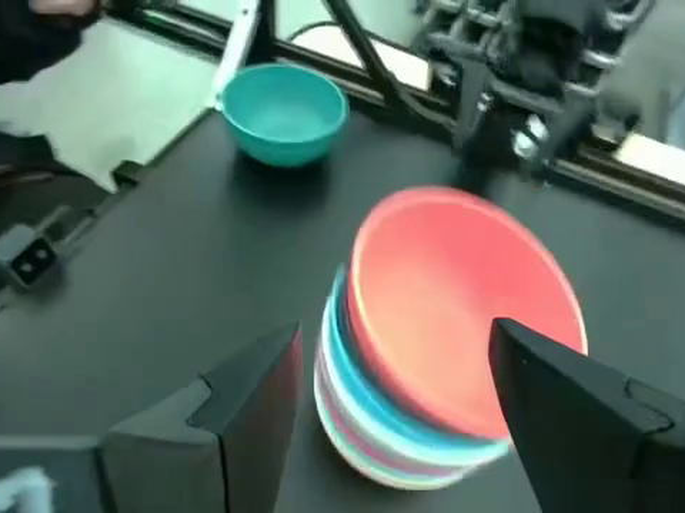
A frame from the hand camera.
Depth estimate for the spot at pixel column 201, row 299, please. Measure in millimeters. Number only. 455
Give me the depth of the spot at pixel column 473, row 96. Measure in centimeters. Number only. 37.6
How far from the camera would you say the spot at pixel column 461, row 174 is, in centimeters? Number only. 59.5
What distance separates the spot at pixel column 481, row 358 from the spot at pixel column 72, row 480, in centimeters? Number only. 26.2
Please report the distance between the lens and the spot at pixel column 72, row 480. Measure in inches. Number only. 1.4
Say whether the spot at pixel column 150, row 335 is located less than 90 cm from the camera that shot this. Yes.
